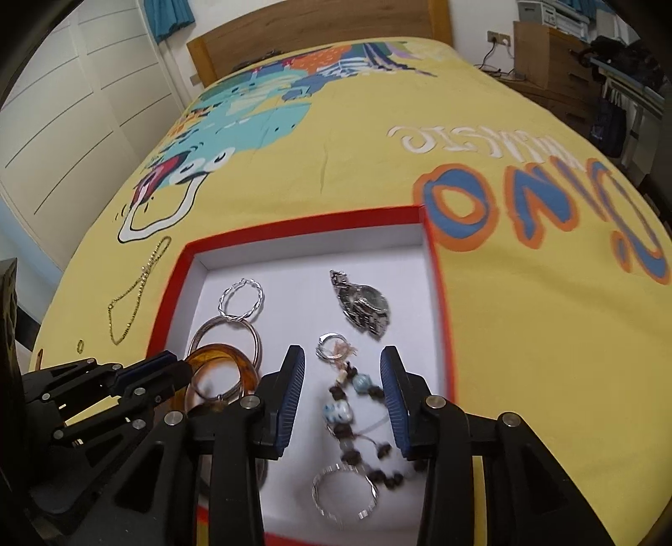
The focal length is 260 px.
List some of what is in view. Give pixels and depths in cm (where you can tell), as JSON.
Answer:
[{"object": "red-rimmed white box", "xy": [302, 225], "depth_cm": 18.0}, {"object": "beaded bracelet", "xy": [349, 416]}, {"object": "watch", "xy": [363, 302], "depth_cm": 16.9}, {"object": "small silver ring", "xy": [332, 345]}, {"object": "wooden headboard", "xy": [319, 29]}]

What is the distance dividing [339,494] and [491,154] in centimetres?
35.4

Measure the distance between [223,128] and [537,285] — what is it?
0.704 m

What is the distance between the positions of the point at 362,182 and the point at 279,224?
10.9 cm

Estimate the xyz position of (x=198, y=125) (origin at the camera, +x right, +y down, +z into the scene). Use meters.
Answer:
(-0.489, -0.547, 0.649)

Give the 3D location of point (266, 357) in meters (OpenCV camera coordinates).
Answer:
(-0.051, 0.048, 0.167)

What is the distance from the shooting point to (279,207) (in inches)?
9.66

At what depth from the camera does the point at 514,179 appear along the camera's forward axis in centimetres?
20.9

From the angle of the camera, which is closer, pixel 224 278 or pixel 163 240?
pixel 224 278

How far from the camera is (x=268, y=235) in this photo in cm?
18.8

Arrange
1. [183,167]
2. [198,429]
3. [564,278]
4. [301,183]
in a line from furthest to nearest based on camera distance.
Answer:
[183,167], [301,183], [564,278], [198,429]

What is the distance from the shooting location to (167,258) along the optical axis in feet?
0.835

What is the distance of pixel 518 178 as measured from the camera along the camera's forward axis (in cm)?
21.0

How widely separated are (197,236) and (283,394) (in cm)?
24.6

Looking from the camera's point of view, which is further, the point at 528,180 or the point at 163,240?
the point at 163,240

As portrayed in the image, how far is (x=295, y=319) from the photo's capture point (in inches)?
6.95

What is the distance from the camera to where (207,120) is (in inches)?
25.65

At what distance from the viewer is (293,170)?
0.942 ft
